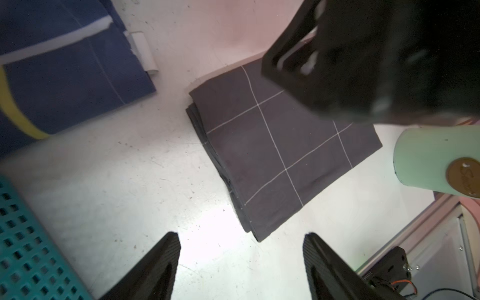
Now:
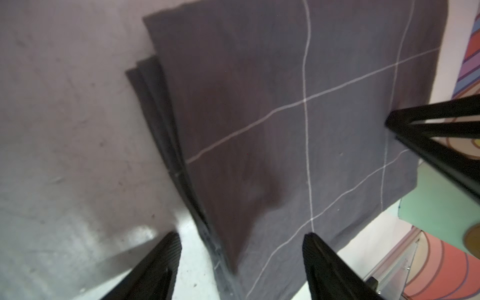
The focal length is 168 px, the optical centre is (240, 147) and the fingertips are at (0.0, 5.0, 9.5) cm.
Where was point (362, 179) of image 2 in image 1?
[321, 143]
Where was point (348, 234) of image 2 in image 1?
[322, 182]
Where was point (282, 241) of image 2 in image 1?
[267, 180]
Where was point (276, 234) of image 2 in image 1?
[261, 175]
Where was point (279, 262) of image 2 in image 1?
[269, 195]
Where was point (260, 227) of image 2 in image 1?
[248, 169]
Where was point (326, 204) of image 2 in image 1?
[294, 160]
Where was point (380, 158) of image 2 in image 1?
[331, 128]
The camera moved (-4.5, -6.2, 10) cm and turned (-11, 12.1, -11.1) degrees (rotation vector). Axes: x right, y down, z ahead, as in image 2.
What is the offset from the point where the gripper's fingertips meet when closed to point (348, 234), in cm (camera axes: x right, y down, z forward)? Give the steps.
Same point in image 1: (322, 182)
Lens distortion: small
Corrected for the turn = (322, 182) rotated by (11, -12.1, 11.1) degrees = (276, 158)
Parallax in y = 158 - 234 = -76 px
Pixels from centre = 158 - 147 = 11 px
Depth = (focal length × move down - pixels from centre × move ahead) / parallax = (168 × (-6.2) - 11 × 10) / (-76) = (-1041.6 - 110) / (-76) = -1151.6 / (-76) = 15.2 cm
Right of the camera ≈ 9.9 cm
Down from the camera ≈ 7.3 cm
Offset = (right, down, depth) - fingertips = (9.9, 7.3, 15.2) - (0.0, 5.0, 9.5) = (9.9, 2.3, 5.7) cm
Between the fingers? no
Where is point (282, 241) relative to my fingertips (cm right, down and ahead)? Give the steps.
Same point in image 1: (267, 180)
Lens distortion: small
Corrected for the turn = (267, 180) rotated by (11, -12.1, 11.1) degrees = (228, 148)
Parallax in y = 148 - 241 = -93 px
Pixels from centre = 148 - 147 = 1 px
Depth = (focal length × move down - pixels from centre × move ahead) / parallax = (168 × (-6.2) - 1 × 10) / (-93) = (-1041.6 - 10) / (-93) = -1051.6 / (-93) = 11.3 cm
Right of the camera ≈ 2.9 cm
Down from the camera ≈ 5.9 cm
Offset = (right, down, depth) - fingertips = (2.9, 5.9, 11.3) - (0.0, 5.0, 9.5) = (2.9, 0.9, 1.8) cm
Between the fingers? maybe
